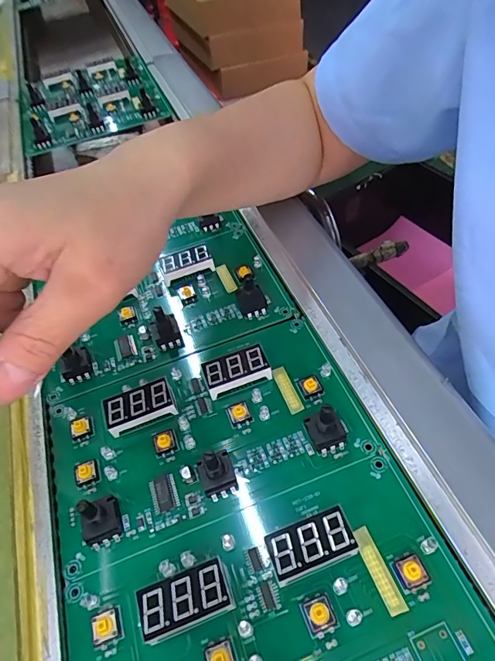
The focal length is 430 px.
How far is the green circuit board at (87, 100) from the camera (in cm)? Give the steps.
Opposite edges: (21, 120), (157, 85)
Actual span ≈ 16.8 cm
Span in pixels = √((157 - 21)² + (120 - 85)²) = 140 px
Depth = focal length · actual span / span in pixels = 430 · 16.8 / 140 = 51.6 cm
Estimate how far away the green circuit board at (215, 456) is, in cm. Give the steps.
Opposite edges: (56, 519), (358, 406)
Actual span ≈ 18.0 cm
Span in pixels = √((358 - 56)² + (519 - 406)²) = 322 px
Depth = focal length · actual span / span in pixels = 430 · 18.0 / 322 = 24.0 cm
